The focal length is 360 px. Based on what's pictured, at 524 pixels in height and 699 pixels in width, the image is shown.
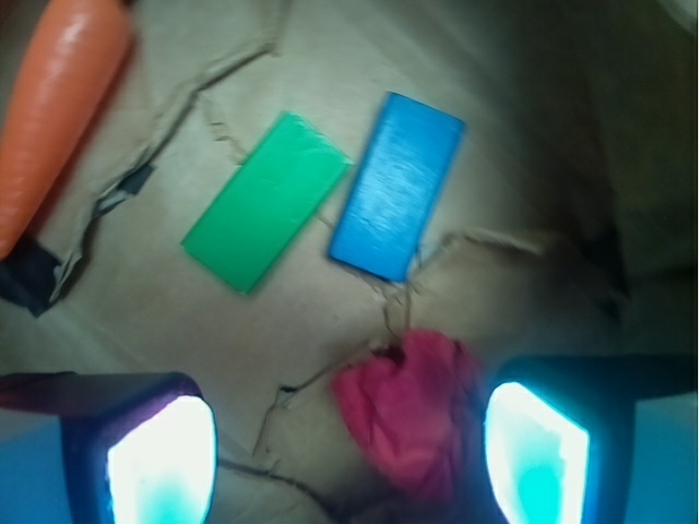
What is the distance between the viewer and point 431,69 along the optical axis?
0.134 meters

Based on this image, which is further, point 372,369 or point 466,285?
point 466,285

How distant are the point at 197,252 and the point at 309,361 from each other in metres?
0.060

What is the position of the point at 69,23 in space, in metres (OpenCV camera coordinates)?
(-0.082, -0.076, 0.100)

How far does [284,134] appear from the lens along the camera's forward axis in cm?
12.0

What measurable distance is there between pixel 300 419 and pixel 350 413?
1.65 inches

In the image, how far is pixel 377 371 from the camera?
0.108 meters

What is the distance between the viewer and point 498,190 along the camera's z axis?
0.461ft

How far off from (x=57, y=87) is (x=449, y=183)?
0.139 meters

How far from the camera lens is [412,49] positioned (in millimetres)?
133

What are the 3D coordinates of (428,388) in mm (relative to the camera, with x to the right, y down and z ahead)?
(28, 35, 103)

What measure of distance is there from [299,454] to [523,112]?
16.3 cm

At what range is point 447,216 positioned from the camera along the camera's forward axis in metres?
0.141

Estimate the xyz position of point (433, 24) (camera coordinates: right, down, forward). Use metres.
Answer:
(0.038, -0.092, 0.131)

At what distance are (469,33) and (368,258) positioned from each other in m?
0.094

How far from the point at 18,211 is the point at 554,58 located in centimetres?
20.0

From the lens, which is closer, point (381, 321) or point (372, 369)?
point (372, 369)

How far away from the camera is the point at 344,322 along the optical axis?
0.143 m

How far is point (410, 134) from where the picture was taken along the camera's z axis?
124 mm

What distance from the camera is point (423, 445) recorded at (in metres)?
0.102
